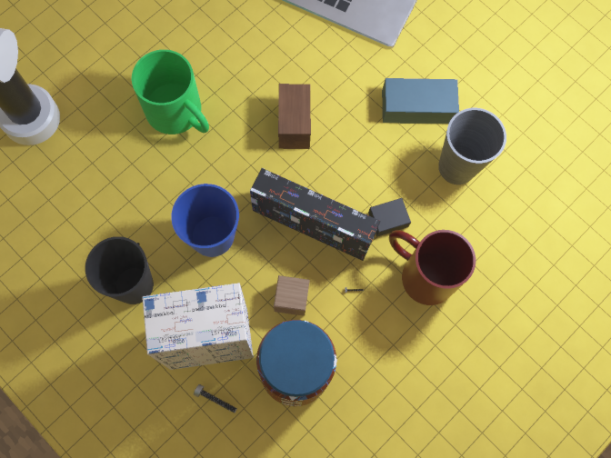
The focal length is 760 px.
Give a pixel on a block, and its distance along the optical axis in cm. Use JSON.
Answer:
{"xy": [390, 216], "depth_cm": 99.0}

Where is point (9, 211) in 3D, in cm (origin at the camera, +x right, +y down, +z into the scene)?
(-39.4, -2.4, 100.4)

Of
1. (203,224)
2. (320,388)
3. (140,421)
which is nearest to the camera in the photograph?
(320,388)

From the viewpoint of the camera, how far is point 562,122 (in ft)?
3.476

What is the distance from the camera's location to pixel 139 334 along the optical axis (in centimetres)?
96.3

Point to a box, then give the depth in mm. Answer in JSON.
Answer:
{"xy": [313, 214], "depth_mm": 925}

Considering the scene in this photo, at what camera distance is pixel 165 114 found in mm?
977

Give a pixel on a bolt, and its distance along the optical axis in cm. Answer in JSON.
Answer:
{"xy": [213, 398], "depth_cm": 93.3}

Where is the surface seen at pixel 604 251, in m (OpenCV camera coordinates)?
(0.398, 0.030, 1.009)

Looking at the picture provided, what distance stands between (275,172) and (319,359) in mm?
311

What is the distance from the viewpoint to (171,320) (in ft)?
2.627

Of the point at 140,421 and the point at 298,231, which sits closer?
the point at 140,421

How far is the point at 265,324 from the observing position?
97.0cm

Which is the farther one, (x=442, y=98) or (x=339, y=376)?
(x=442, y=98)

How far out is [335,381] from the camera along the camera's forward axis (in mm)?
953

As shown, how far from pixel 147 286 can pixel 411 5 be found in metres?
0.549

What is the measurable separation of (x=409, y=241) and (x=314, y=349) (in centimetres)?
18.8

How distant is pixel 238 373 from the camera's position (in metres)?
0.953

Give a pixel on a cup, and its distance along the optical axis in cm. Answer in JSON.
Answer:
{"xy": [205, 219], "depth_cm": 100.3}

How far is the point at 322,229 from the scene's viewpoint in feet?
3.104

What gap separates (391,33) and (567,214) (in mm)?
352
